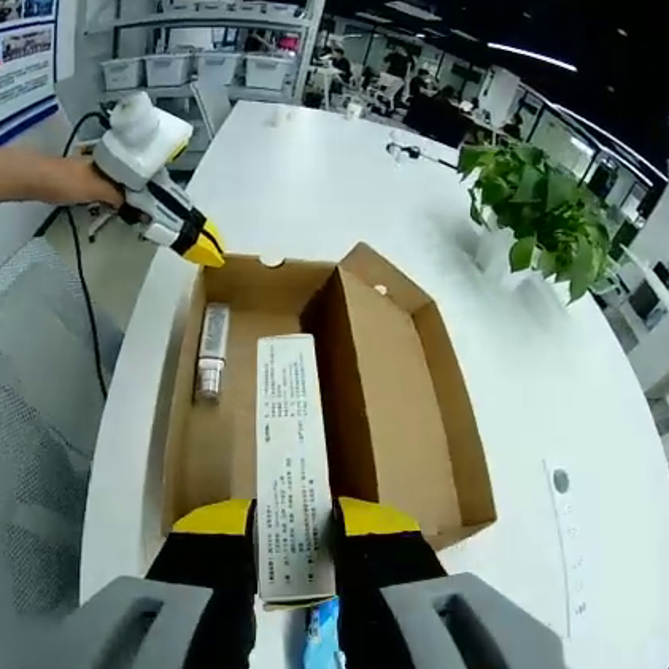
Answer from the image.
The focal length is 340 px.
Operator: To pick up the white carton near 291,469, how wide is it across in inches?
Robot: The estimated width of the white carton near 291,469 is 1.0 inches.
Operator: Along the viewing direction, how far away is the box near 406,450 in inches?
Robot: The distance between the lens and the box near 406,450 is 11.1 inches.
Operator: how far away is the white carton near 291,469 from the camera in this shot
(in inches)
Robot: Seen from the camera, the white carton near 291,469 lies at a depth of 4.7 inches.
